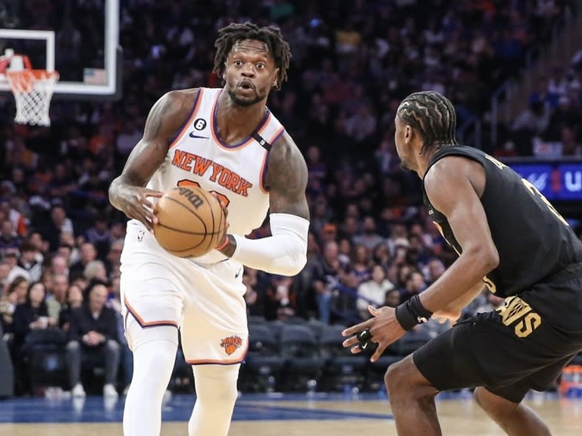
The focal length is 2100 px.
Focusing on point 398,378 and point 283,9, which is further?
point 283,9

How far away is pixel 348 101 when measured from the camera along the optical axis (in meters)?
37.0

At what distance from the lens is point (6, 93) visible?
65.8 ft

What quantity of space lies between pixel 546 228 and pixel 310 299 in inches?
642

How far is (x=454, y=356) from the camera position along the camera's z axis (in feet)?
29.8

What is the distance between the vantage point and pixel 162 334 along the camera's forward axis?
971 cm

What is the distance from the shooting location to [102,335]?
22220 mm

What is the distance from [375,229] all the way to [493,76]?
8.76 metres

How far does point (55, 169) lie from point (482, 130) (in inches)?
342

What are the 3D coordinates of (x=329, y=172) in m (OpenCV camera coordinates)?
(0.62, -0.74, 33.96)

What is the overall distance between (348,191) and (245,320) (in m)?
22.3

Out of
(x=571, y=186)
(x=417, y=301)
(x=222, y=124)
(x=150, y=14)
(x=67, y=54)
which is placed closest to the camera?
(x=417, y=301)

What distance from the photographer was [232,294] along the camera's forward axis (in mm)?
10484

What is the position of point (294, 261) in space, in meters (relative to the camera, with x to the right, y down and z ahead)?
(0.02, 0.21, 10.14)

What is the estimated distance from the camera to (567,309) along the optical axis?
905 cm

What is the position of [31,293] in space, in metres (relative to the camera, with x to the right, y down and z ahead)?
(-2.75, 0.80, 22.21)

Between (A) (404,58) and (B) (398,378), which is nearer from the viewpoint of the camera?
(B) (398,378)

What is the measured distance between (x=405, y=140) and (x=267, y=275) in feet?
53.3

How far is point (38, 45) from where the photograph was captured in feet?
67.4

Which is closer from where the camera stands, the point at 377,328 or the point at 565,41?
the point at 377,328

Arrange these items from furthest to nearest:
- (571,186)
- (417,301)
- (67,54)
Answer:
1. (571,186)
2. (67,54)
3. (417,301)

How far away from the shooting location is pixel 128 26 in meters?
37.6

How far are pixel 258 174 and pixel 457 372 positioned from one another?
1.84 m
